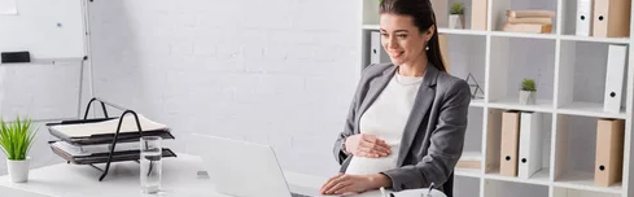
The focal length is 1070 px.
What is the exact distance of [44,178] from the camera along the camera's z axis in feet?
10.0

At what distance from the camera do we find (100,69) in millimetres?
5455

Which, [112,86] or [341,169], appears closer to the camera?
[341,169]

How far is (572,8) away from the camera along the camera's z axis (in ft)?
13.4

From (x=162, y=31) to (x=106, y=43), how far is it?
0.34 metres

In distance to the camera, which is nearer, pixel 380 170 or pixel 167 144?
pixel 380 170

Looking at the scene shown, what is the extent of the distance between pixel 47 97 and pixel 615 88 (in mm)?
2988

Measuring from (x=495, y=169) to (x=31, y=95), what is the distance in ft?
8.39

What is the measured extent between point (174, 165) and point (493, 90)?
1.51 metres

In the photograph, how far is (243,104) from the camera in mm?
5127

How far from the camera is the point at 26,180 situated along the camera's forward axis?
3029 millimetres

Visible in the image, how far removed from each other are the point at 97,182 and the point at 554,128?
1.86 meters

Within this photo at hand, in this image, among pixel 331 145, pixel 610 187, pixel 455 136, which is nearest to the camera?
pixel 455 136

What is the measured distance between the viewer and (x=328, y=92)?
486cm

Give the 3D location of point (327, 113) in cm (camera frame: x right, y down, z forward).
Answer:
(5, 7, 488)

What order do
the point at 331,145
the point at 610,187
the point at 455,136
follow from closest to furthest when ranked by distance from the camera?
the point at 455,136 < the point at 610,187 < the point at 331,145

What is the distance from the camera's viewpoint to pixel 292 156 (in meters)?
5.03

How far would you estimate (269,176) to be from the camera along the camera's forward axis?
2.63 meters

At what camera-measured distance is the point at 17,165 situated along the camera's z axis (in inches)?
118

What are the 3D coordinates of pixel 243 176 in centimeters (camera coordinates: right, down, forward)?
(-19, 20, 271)

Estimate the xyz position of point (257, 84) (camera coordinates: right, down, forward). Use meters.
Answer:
(-0.28, -0.06, 5.06)

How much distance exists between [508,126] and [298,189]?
1.55 meters

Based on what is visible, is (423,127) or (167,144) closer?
(423,127)
